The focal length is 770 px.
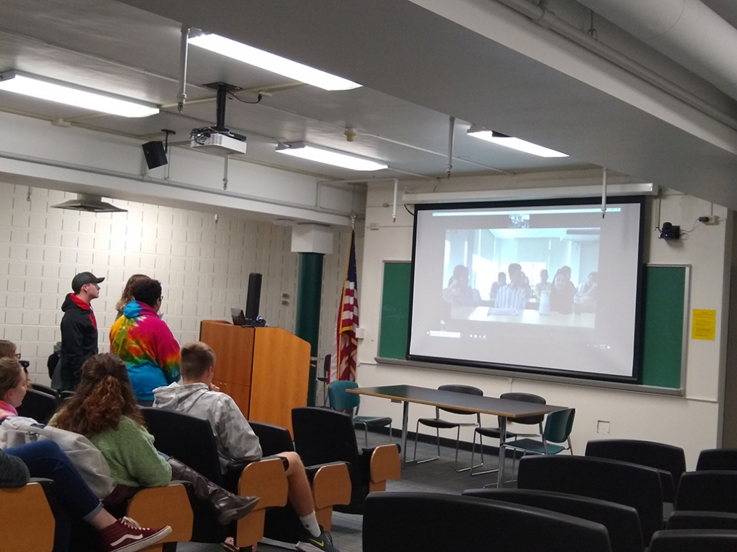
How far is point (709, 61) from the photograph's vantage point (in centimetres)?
338

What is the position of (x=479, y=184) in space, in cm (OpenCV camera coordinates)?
(124, -102, 861)

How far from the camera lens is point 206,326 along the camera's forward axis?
7.98 metres

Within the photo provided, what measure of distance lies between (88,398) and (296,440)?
74.6 inches

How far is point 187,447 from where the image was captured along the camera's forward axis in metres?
3.62

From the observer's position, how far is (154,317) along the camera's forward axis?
463 centimetres

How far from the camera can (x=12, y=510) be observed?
2.59 m

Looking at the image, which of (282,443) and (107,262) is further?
(107,262)

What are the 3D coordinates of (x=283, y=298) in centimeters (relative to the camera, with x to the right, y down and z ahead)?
(-119, 32, 1084)

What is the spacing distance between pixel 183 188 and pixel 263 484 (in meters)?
4.74

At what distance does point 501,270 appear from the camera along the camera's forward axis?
8359 millimetres

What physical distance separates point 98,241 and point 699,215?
6.36 metres

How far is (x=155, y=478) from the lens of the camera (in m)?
3.17

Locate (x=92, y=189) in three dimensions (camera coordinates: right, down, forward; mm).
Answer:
(-2654, -831, 7434)

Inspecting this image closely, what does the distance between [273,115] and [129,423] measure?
3.80 m

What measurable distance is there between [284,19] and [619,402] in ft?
18.8

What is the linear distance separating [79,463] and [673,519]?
2.15 metres

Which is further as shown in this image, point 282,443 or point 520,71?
point 282,443

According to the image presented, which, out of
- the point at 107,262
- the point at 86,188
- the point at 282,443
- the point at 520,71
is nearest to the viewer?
the point at 520,71

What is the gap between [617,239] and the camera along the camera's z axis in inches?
295

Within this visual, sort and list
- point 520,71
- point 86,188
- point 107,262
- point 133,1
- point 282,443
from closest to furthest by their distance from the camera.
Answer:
1. point 133,1
2. point 520,71
3. point 282,443
4. point 86,188
5. point 107,262

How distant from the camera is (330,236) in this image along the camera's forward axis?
32.0 feet

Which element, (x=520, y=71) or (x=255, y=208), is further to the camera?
(x=255, y=208)
